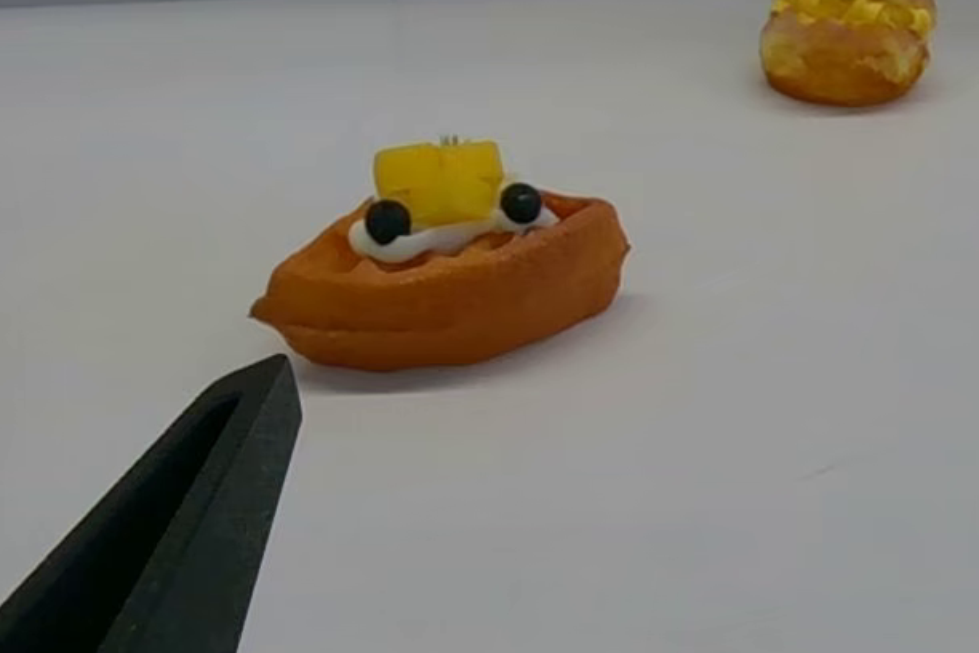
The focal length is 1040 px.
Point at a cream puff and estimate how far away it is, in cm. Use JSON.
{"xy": [848, 21], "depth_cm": 45.7}
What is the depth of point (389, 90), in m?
0.52
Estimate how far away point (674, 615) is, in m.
0.27
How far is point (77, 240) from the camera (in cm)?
41.6
